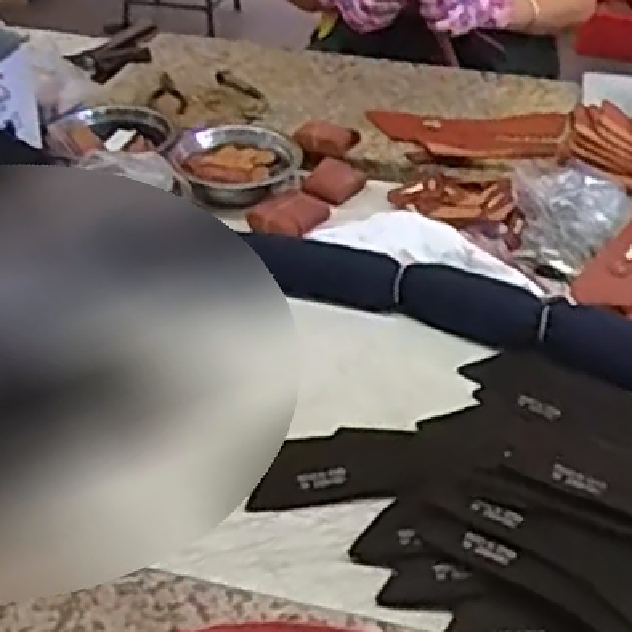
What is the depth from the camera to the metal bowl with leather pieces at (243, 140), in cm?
113.7
